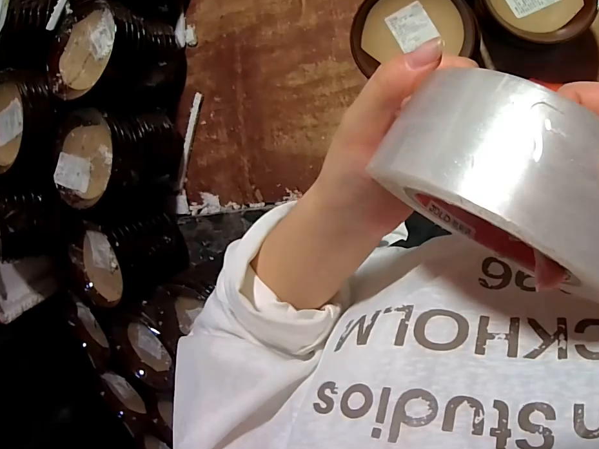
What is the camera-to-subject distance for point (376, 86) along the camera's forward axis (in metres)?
0.150

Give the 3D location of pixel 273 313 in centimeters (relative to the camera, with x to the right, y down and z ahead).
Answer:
(-1.9, 5.7, 25.6)

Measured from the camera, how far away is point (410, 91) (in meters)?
0.143

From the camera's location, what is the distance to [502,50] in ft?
1.531

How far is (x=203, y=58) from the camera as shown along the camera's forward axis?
0.658 m

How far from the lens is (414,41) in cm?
42.9

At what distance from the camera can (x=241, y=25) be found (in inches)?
24.33

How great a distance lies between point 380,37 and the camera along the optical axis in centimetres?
44.1

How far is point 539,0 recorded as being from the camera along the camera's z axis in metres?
0.357

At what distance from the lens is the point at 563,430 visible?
12.9 centimetres
